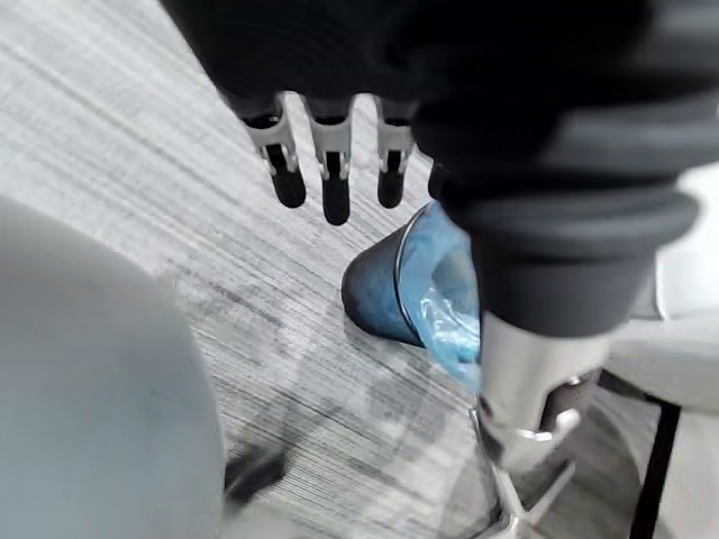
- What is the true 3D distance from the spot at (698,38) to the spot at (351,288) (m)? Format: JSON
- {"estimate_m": 0.569}
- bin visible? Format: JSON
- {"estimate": true}
